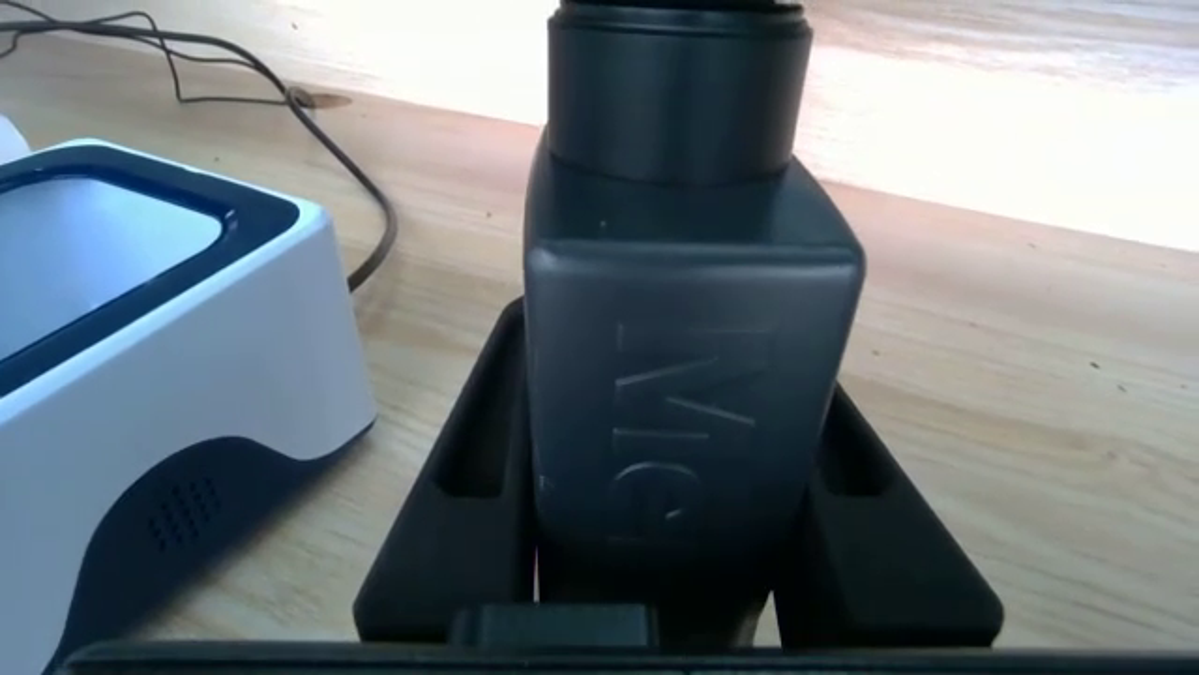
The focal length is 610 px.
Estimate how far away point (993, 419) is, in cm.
20.6
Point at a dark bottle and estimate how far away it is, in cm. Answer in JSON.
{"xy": [697, 261], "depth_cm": 6.0}
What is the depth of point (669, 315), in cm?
6.2
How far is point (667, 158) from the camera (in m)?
0.067
